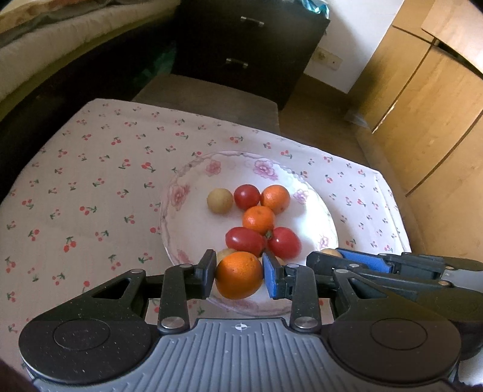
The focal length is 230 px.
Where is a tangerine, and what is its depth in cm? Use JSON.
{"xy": [238, 274], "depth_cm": 13.2}
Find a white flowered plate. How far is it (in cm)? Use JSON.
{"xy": [192, 229], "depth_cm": 21.4}
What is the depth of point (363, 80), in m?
1.06
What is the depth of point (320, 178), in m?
0.34
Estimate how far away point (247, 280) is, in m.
0.13
